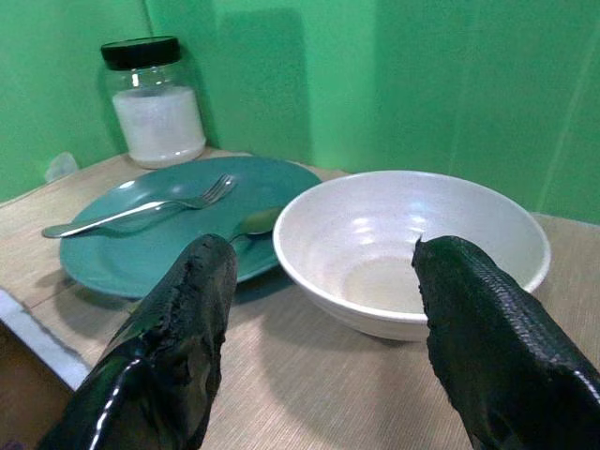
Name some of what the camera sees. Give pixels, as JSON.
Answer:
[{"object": "bowl", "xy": [412, 244]}]

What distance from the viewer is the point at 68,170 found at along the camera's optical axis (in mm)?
532

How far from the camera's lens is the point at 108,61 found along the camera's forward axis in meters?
0.468

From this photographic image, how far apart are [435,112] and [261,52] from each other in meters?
0.224

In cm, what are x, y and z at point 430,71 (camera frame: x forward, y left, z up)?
(34.2, -11.8, 13.7)

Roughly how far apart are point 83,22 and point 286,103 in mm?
301

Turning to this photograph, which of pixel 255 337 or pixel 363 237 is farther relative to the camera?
pixel 363 237

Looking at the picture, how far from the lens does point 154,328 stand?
63 millimetres

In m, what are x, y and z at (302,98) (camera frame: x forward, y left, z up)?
(0.444, -0.001, 0.145)

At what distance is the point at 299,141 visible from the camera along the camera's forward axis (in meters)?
0.471

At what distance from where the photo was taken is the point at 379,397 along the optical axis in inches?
8.30

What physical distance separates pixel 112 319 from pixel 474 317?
28.3 cm

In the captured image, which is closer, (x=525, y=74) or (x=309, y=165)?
(x=525, y=74)

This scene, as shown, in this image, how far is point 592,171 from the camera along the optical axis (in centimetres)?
29.6

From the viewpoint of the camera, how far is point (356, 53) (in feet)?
1.245

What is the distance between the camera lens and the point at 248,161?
43.1 cm

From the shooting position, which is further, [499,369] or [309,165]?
[309,165]

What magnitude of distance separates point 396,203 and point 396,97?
135 millimetres
